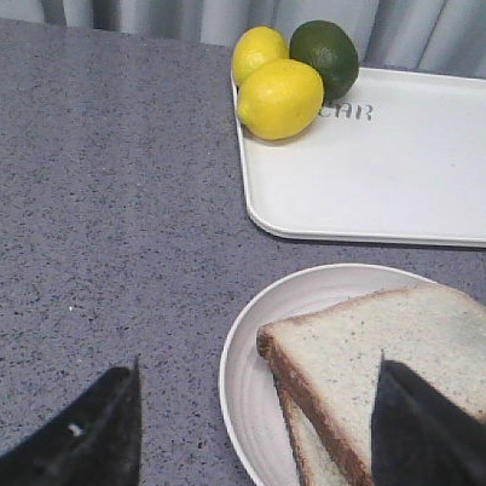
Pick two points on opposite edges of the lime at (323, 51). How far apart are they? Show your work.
Actual span: about 7.5 cm
Edges: (301, 25), (351, 84)
Span in the image = sqrt((351 - 301)^2 + (84 - 25)^2) = 77 px
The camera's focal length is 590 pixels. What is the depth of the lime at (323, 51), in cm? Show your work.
Depth = focal length * actual span / span in the image = 590 * 7.5 / 77 = 57.5 cm
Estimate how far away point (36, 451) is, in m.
0.08
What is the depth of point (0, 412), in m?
0.32
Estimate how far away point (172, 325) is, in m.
0.38
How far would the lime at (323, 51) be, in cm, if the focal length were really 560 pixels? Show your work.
Depth = focal length * actual span / span in the image = 560 * 7.5 / 77 = 54.5 cm
